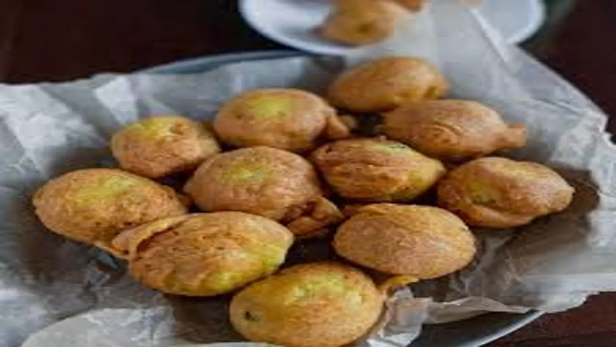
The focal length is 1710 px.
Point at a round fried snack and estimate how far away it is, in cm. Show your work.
Position in the image: (204, 251)
Edge pixels: (119, 255), (292, 243)
Span in pixels = √((292 - 119)² + (255 - 243)²) = 173 px
Actual span ≈ 5.4 cm
Depth = focal length × actual span / span in pixels = 1710 × 5.4 / 173 = 53.4 cm
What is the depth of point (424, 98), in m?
0.630
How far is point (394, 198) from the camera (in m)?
0.570
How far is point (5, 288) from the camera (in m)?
0.543
